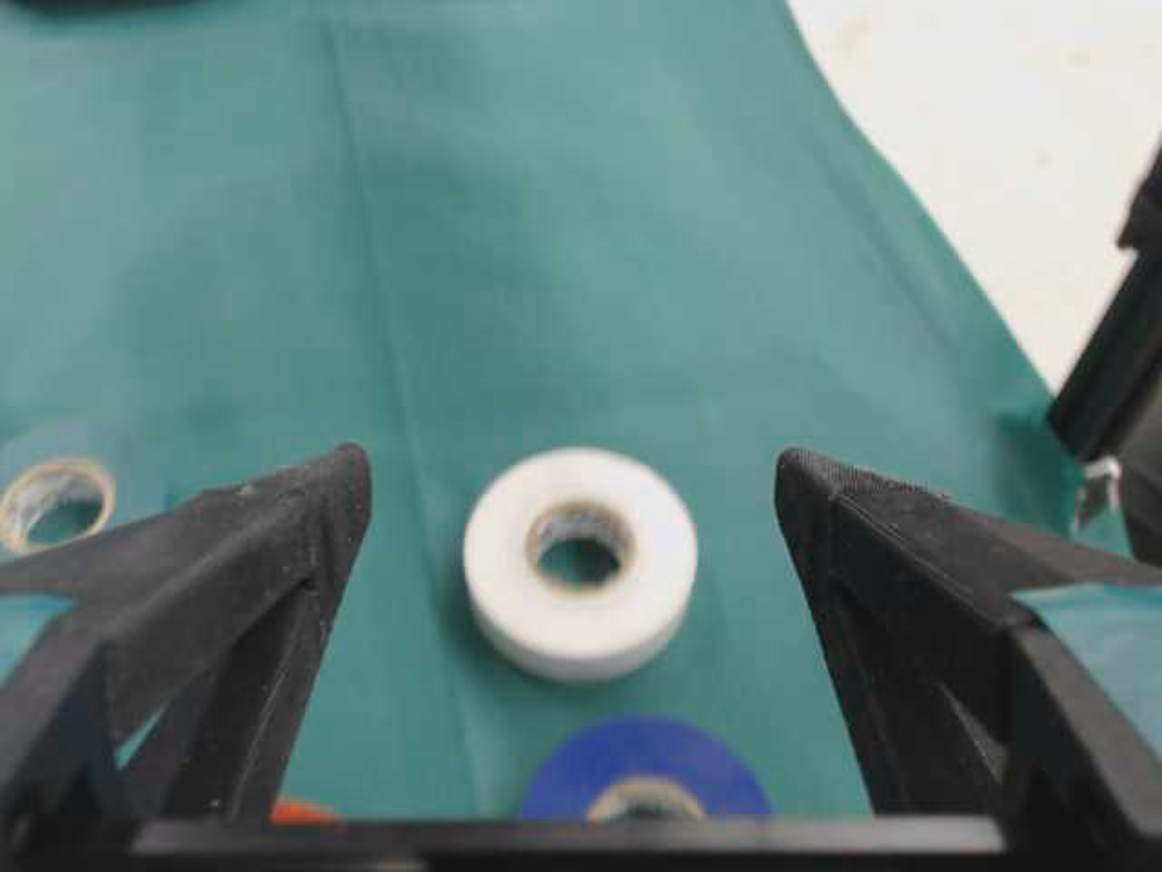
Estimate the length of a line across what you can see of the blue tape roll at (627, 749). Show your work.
True size ≈ 5.9 cm
Edges: (541, 769), (742, 766)
Size in pixels = √((742 - 541)² + (769 - 766)²) = 201 px
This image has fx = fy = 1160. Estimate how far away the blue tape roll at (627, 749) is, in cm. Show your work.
Distance from the camera = focal length × true size / size in pixels = 1160 × 5.9 / 201 = 34.0 cm
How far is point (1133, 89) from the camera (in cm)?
74.1
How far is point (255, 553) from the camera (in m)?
0.123
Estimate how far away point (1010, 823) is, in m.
0.093
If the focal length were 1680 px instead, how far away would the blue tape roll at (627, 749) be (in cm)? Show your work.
Distance from the camera = focal length × true size / size in pixels = 1680 × 5.9 / 201 = 49.3 cm
